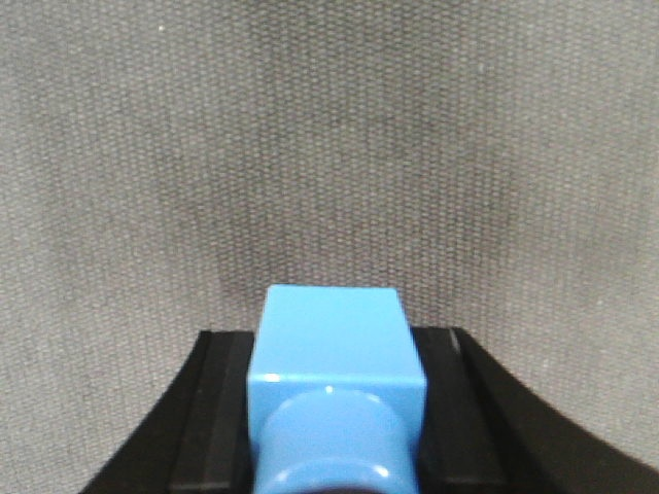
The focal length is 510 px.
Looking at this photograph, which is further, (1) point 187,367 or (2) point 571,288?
(2) point 571,288

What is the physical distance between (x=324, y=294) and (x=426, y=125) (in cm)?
6.3

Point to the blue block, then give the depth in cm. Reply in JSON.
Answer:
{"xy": [336, 392], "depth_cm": 8.0}

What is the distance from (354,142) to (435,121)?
2.3cm

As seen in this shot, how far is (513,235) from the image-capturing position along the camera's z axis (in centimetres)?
14.9

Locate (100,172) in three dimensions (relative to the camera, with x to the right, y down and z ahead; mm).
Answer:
(-67, -17, 150)

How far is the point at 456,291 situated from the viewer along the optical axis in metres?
0.154

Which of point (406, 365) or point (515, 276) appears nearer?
point (406, 365)

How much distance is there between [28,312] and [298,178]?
0.096m

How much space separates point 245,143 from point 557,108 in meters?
0.086

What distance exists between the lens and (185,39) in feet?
0.460

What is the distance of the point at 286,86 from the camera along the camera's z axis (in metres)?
0.142

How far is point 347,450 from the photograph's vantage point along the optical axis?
0.070 metres

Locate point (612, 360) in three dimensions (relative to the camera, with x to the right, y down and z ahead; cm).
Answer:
(8.5, 4.0, 15.6)

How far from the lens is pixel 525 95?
5.48 inches

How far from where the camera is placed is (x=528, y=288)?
152mm

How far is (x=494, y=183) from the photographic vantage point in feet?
0.477

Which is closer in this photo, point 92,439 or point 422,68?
point 422,68
